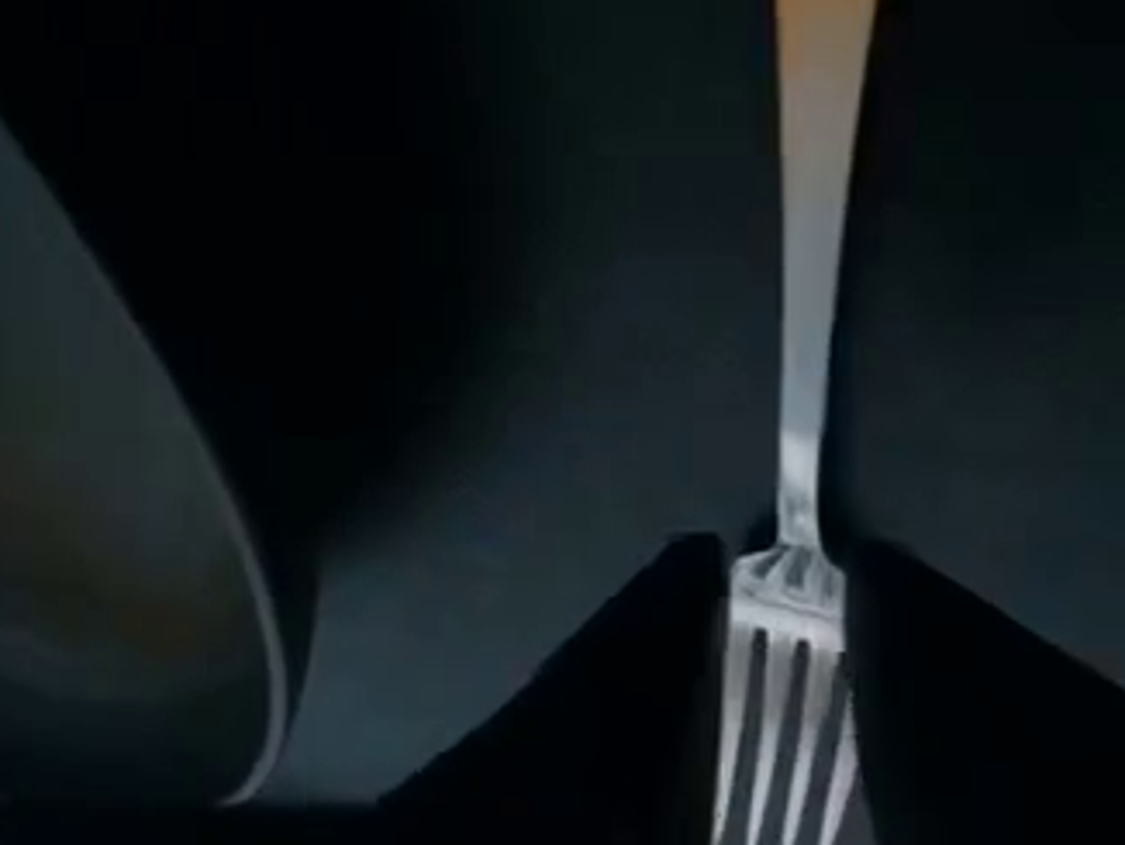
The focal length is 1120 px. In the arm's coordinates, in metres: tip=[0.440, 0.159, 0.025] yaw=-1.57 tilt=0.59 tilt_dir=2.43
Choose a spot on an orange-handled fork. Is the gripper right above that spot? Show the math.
Orange-handled fork: at (805, 391)
Going straight down, the gripper lands at: (889, 407)
Offset right in the image ≈ -0.010 m
Offset up in the image ≈ 0.001 m
Image right, in the arm's axes = (cos(yaw), sin(yaw)) = (cos(-1.57), sin(-1.57)) = (0.001, -1.000)
Image up, in the arm's axes = (-sin(yaw), cos(yaw)) = (1.000, 0.001)
Move = offset right × image right + offset up × image up = -0.010 × (0.001, -1.000) + 0.001 × (1.000, 0.001) = (0.001, 0.010) m
Goal = tip + move = (0.440, 0.159) + (0.001, 0.010) = (0.441, 0.169) m
Length of the move = √(0.001² + 0.010²) = 0.010 m
Lined up (within 0.02 m)? 0.010 < 0.02, so yes
